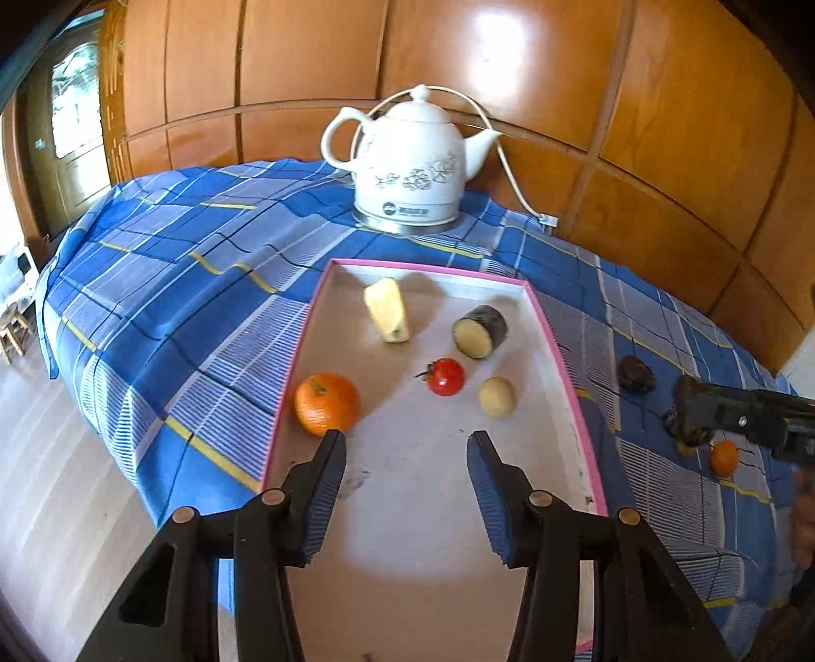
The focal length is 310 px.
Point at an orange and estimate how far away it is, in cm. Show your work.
Location: (326, 401)
Endpoints: (294, 408), (359, 398)
Span in pixels = sqrt((359 - 294)^2 + (408 - 398)^2) = 66 px
Real span: about 3.7 cm
Distance from the camera = focal length * real span / span in pixels = 310 * 3.7 / 66 = 17.4 cm
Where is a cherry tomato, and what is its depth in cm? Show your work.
Location: (442, 376)
Endpoints: (430, 363), (459, 391)
Span in pixels = sqrt((459 - 430)^2 + (391 - 363)^2) = 40 px
Real span: about 2.7 cm
Distance from the camera = focal length * real span / span in pixels = 310 * 2.7 / 40 = 20.9 cm
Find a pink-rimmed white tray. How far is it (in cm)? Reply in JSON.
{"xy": [406, 580], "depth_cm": 13.4}
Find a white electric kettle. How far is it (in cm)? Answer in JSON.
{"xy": [411, 166], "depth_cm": 31.7}
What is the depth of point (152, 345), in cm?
21.4
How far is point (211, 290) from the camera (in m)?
0.24
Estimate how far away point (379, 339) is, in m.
0.24
